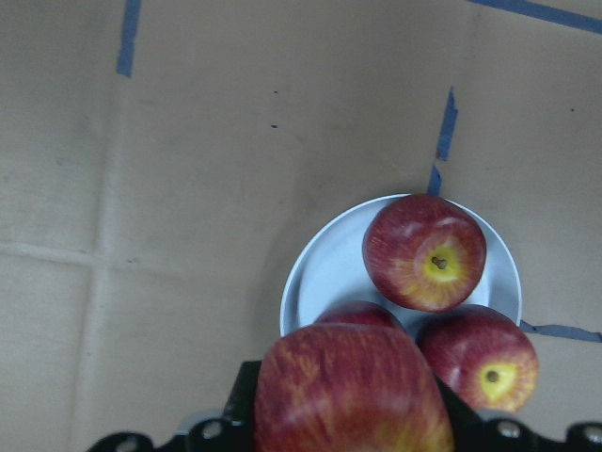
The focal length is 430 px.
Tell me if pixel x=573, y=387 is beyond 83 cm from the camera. No
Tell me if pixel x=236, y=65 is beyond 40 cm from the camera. No
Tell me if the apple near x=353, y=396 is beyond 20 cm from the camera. No
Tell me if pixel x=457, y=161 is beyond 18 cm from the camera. Yes
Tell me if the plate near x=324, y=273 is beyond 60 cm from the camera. No
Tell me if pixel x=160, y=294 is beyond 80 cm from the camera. No
